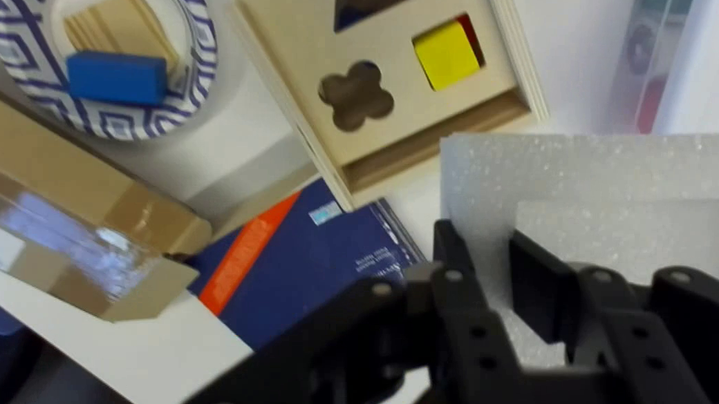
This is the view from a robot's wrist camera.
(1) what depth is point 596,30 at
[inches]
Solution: 16.1
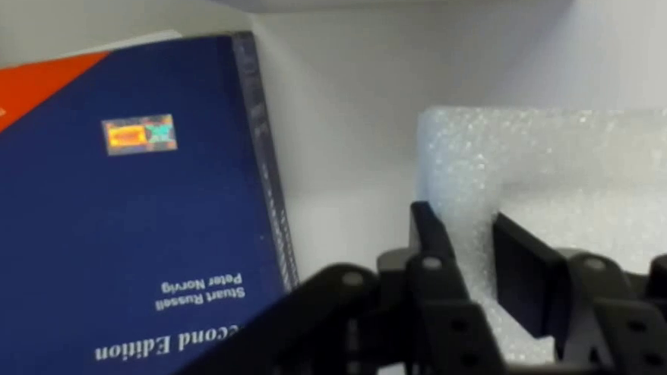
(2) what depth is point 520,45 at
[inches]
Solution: 9.3
